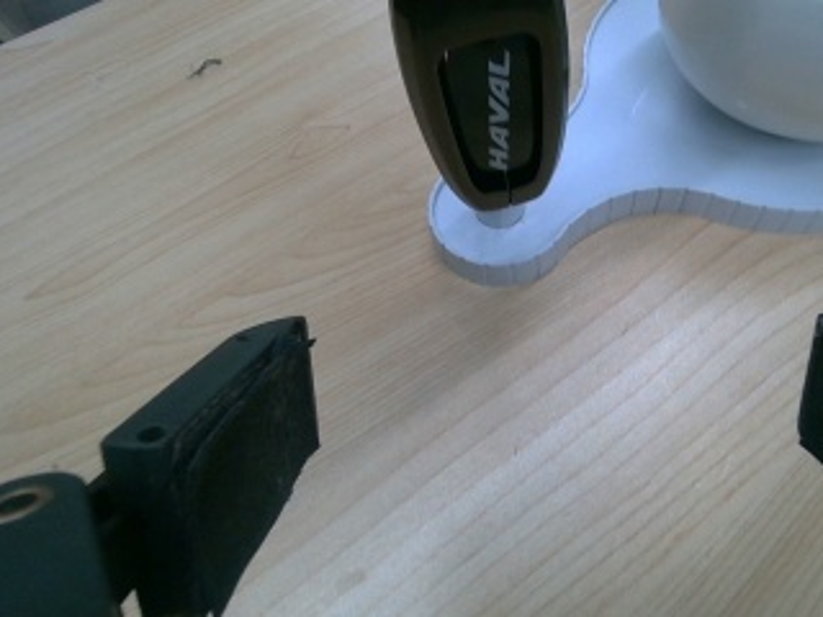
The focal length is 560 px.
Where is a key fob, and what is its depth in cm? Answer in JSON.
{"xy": [484, 96], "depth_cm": 13.9}
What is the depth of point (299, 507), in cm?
19.0
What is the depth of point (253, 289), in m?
0.231
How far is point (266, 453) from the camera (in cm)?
8.0
